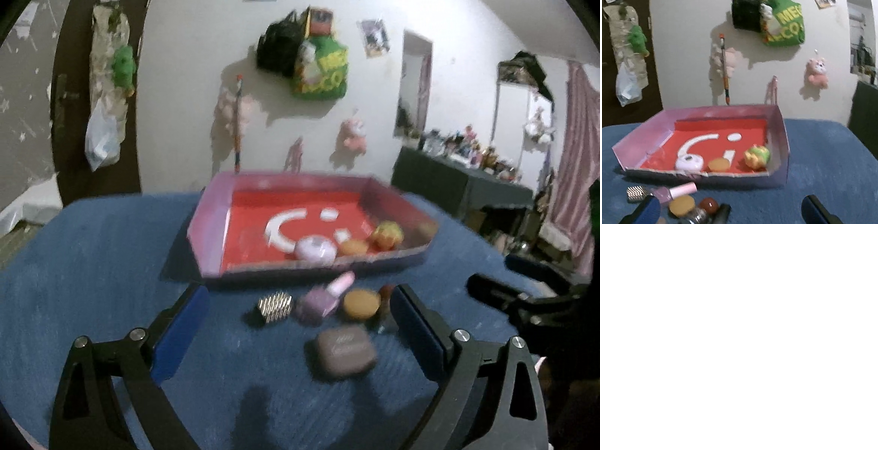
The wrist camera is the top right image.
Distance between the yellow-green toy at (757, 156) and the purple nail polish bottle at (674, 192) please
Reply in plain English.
approx 145 mm
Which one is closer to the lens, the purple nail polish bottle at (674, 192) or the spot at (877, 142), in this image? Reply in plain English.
Going with the purple nail polish bottle at (674, 192).
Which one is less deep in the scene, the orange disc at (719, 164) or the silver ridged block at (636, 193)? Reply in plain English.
The silver ridged block is nearer.
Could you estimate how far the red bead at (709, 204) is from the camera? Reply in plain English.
The red bead at (709, 204) sits about 193 mm away.
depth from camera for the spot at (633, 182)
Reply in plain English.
The camera is 262 mm from the spot at (633, 182).
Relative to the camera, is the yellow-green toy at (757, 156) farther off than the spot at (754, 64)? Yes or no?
No.
